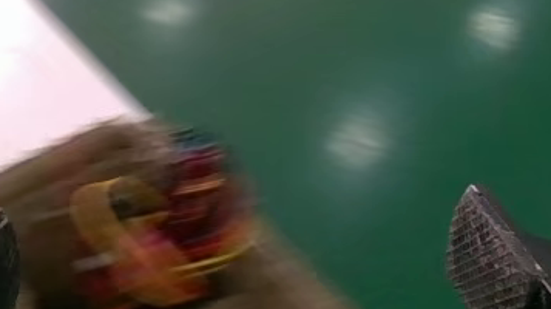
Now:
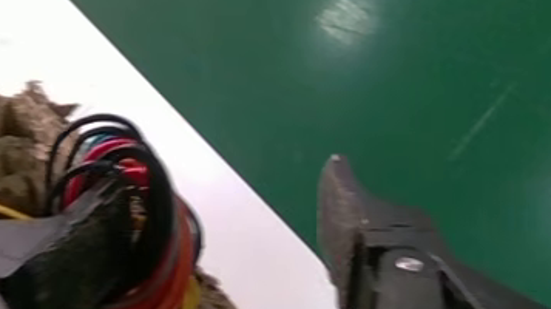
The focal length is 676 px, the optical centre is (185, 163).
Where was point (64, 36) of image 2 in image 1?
hidden
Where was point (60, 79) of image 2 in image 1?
hidden
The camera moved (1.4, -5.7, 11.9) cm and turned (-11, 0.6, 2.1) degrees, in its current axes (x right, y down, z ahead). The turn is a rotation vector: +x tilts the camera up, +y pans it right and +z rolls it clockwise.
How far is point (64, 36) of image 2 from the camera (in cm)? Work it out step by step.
In image 1: hidden, so can't triangulate
Estimated depth ≈ 52.7 cm
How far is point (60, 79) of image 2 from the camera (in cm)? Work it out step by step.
In image 1: hidden, so can't triangulate
Estimated depth ≈ 50.8 cm
